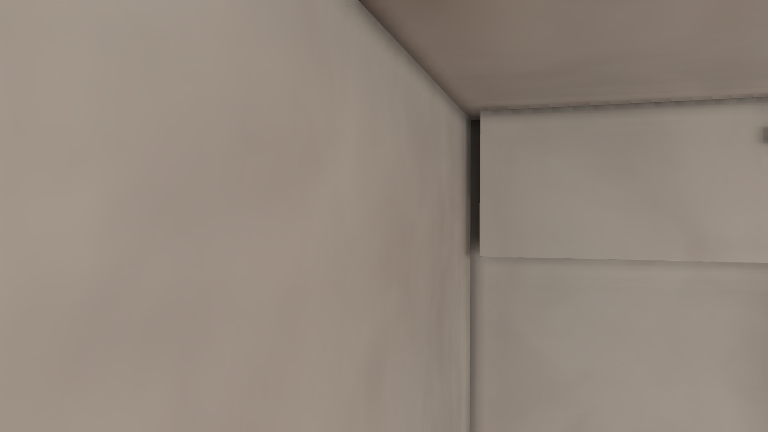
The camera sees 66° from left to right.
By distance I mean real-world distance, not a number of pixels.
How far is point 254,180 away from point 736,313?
157.1cm

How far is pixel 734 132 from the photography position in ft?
5.010

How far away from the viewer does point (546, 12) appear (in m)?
0.910

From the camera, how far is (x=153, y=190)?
437 mm

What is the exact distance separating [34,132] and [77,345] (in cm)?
13.1

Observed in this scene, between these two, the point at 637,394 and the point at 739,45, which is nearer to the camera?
the point at 739,45

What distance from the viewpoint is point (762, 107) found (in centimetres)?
150.9

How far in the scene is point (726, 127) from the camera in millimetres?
1533

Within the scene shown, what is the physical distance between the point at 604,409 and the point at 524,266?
18.64 inches

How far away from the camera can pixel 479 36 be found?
1029 mm

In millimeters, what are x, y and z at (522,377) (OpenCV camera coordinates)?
(423, 493, 1822)

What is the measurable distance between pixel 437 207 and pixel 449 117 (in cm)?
27.6

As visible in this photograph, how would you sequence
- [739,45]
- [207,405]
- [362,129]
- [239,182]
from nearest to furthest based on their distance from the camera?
[207,405], [239,182], [362,129], [739,45]

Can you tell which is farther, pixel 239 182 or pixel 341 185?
pixel 341 185

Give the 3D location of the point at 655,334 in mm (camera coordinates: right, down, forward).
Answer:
(780, 341, 1714)

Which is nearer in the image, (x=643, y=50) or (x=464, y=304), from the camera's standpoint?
(x=643, y=50)

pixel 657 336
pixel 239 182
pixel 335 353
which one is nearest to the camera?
pixel 239 182

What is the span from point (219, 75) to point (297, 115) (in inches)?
6.21

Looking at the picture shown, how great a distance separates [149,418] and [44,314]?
0.128 metres

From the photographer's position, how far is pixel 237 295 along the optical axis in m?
0.548

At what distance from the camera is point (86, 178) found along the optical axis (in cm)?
37.6

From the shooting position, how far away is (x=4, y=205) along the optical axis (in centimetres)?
32.1

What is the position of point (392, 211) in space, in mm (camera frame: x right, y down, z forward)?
(15, -8, 1036)
